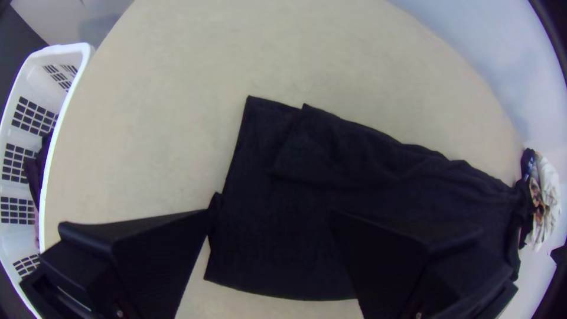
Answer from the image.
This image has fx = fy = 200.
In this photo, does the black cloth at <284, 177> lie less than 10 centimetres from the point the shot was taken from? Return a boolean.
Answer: false
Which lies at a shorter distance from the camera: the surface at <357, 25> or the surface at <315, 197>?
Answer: The surface at <315, 197> is closer to the camera.
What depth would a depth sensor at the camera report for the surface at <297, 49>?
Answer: The surface at <297, 49> sits about 17.8 centimetres away.
